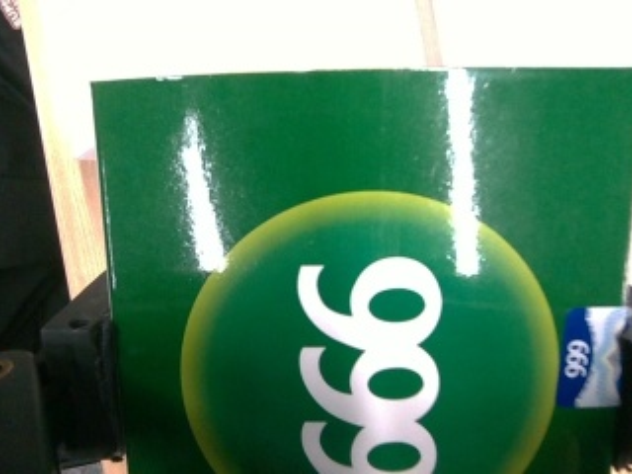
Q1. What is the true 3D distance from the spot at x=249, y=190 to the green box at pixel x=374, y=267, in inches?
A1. 0.8

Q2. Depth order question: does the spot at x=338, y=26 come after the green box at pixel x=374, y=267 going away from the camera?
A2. yes

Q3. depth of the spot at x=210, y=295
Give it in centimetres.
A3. 6.5

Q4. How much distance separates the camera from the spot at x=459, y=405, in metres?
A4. 0.068

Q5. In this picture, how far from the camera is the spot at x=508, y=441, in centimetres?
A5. 7.0

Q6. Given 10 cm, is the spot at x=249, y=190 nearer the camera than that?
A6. yes

